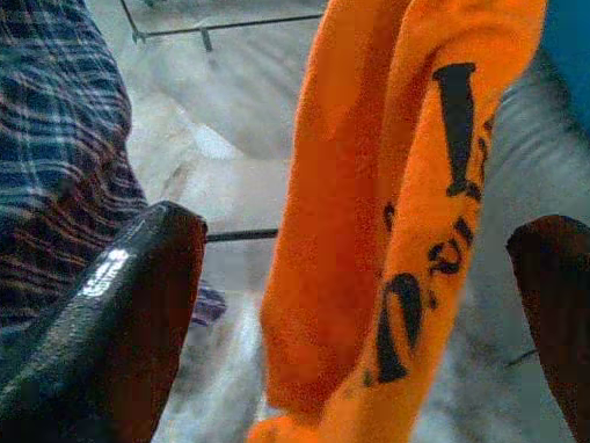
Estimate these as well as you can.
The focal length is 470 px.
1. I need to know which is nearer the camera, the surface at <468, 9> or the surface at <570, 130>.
The surface at <468, 9>
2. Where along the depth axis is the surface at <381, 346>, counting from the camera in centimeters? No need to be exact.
9cm
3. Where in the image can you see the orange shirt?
<410, 169>
